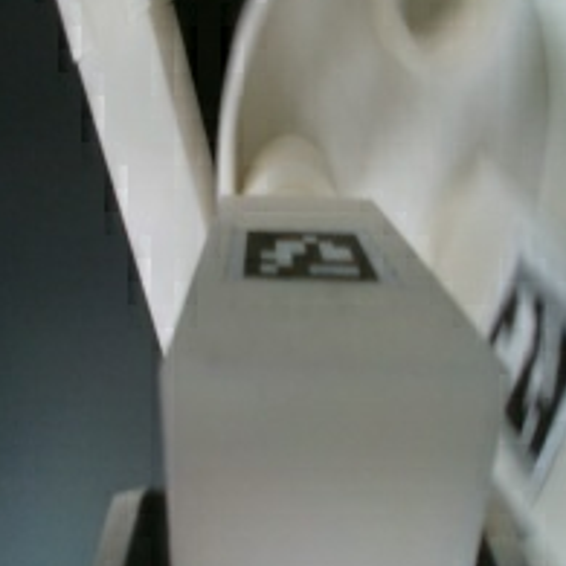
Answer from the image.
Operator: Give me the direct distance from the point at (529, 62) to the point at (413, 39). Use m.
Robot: 0.037
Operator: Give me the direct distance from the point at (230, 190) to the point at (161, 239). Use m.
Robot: 0.030
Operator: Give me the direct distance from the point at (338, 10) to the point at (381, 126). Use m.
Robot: 0.025
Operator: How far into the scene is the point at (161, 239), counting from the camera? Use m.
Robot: 0.126
